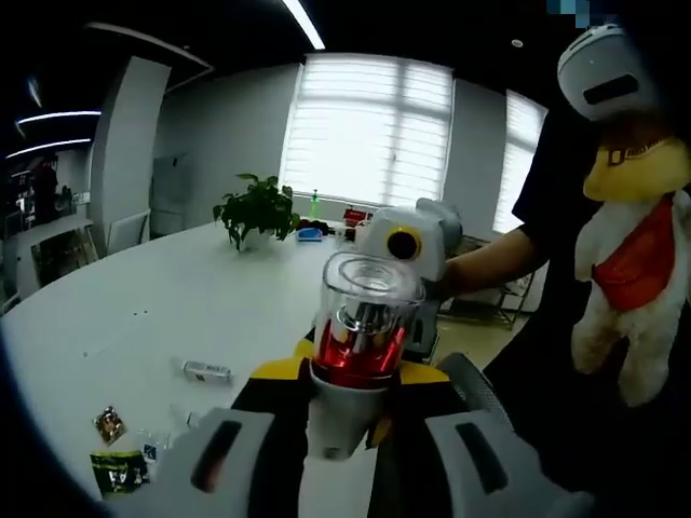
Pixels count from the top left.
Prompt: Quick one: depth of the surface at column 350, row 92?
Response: ~2.04 m.

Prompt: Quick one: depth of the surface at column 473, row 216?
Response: ~2.16 m.

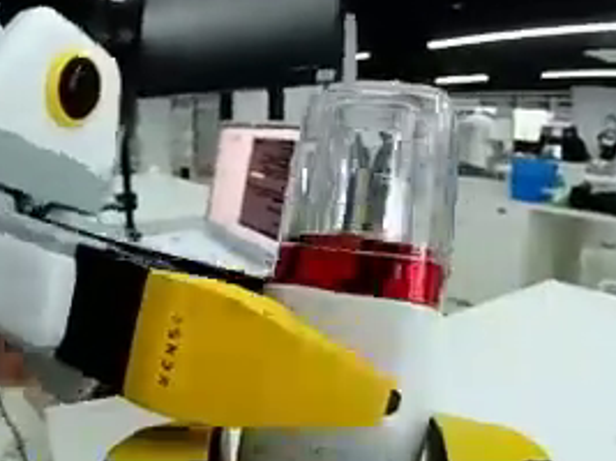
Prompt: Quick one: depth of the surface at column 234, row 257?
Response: ~0.88 m.

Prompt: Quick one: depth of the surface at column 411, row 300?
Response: ~0.10 m.

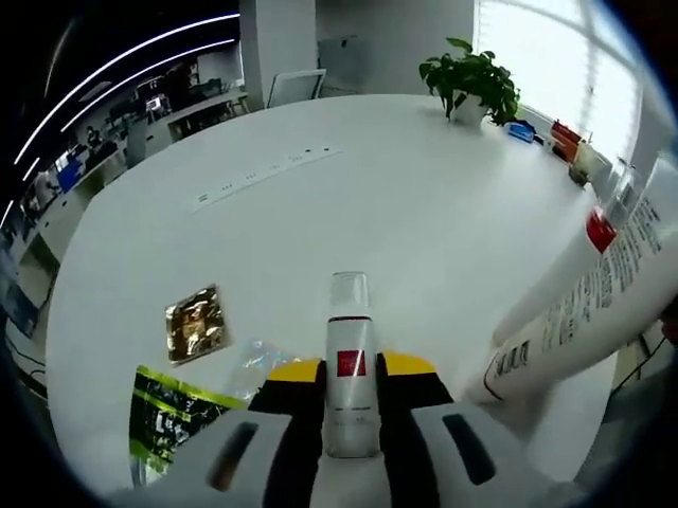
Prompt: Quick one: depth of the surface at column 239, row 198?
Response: ~0.28 m.

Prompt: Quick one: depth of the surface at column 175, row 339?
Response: ~0.15 m.

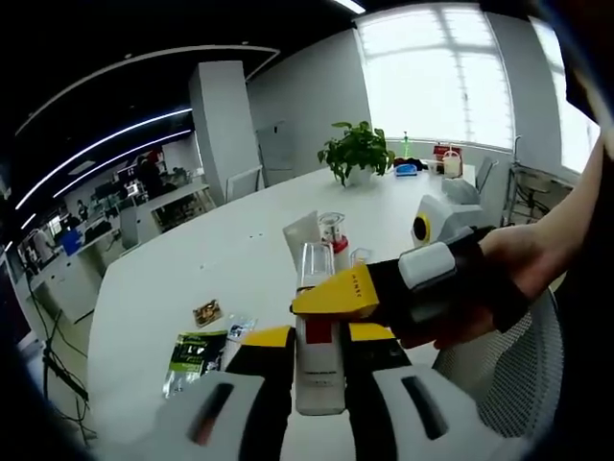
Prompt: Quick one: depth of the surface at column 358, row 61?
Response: ~1.88 m.

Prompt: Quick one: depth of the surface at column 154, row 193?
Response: ~3.13 m.

